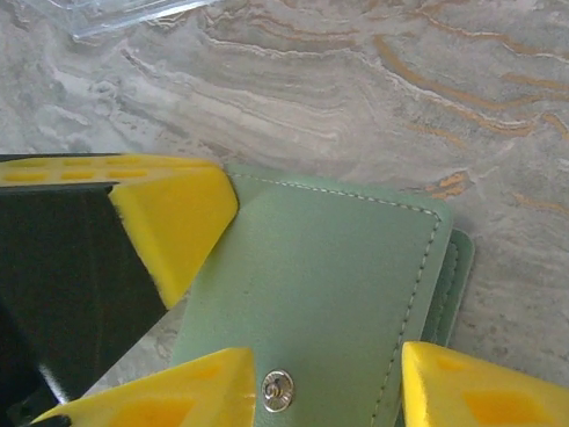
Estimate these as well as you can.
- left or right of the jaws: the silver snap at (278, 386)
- Left
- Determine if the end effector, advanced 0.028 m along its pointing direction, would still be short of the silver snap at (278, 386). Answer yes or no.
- No
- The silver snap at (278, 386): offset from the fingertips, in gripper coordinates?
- 12 mm left, 20 mm down and 13 mm forward
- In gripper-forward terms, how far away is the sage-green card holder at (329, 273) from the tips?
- 28 mm
